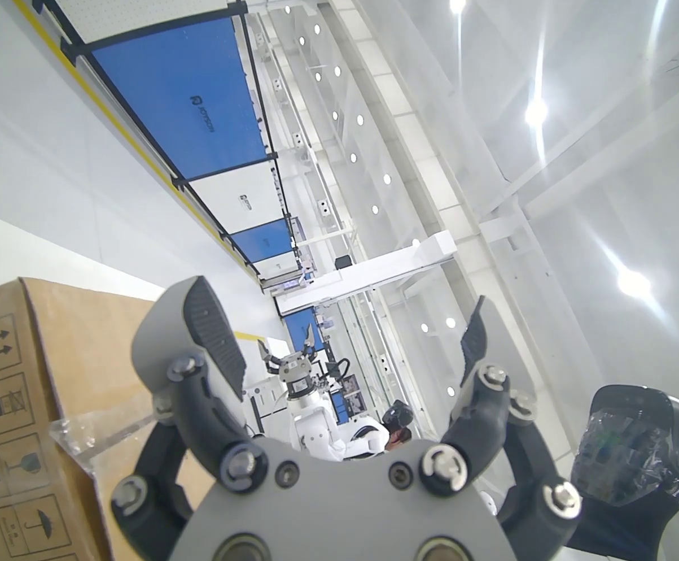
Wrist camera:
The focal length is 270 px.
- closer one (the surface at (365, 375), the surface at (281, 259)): The surface at (281, 259)
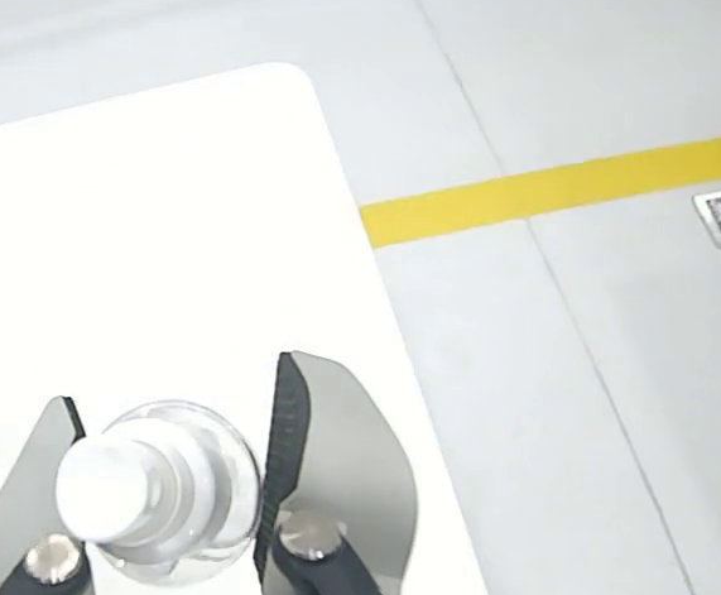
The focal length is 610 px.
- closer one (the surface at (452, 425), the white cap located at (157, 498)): The white cap located at (157, 498)
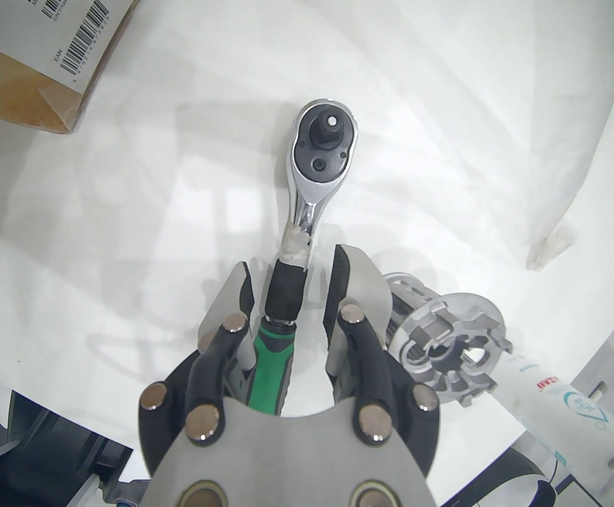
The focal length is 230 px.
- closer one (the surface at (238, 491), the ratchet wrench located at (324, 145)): The surface at (238, 491)
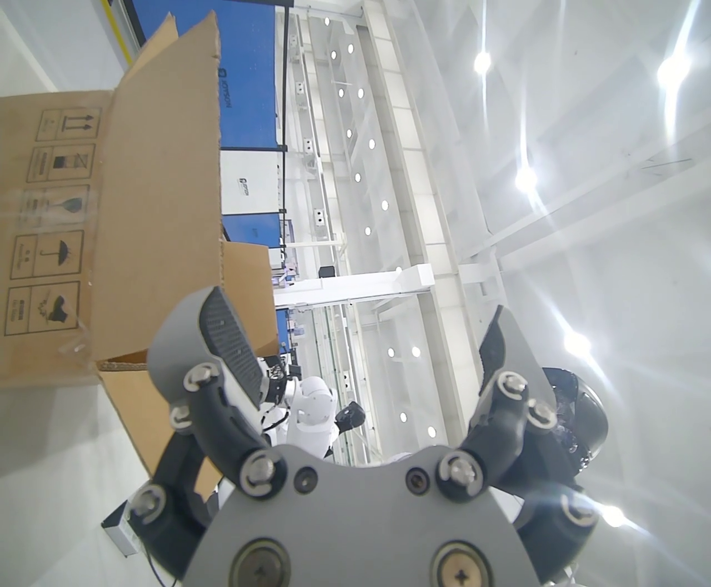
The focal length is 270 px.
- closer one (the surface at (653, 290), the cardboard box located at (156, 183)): The cardboard box located at (156, 183)
